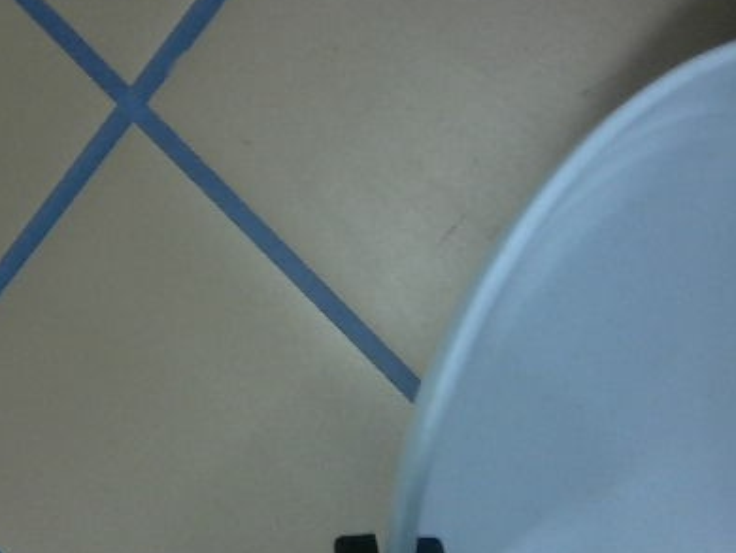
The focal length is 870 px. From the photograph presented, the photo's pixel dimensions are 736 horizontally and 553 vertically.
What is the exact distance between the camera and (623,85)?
0.307 metres

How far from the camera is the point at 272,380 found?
0.371 m

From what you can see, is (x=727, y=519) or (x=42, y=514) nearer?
(x=727, y=519)

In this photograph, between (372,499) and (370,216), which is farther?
(372,499)

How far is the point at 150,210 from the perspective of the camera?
14.41 inches

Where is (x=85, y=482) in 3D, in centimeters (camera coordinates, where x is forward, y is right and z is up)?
(41.2, -13.5, -9.8)

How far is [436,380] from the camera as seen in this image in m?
0.168

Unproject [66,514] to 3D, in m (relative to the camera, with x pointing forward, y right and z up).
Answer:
(0.420, -0.147, -0.116)

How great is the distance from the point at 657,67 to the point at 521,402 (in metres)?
0.160

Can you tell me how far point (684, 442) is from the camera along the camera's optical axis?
0.221 metres

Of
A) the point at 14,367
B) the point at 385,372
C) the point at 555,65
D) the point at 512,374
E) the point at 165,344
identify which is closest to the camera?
the point at 512,374

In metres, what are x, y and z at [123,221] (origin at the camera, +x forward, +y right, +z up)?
(0.370, -0.105, 0.023)

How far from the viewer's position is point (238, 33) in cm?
33.6

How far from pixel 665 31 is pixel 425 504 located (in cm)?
19.6

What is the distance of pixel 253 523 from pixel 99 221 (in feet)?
0.497

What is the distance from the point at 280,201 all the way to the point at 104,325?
0.104m

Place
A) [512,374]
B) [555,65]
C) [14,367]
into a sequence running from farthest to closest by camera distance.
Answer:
[14,367] > [555,65] > [512,374]

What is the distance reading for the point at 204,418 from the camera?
385mm

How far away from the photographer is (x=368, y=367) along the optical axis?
358 mm

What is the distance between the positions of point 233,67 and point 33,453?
0.703 feet

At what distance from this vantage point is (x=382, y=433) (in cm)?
36.4

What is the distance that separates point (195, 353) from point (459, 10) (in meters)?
0.180
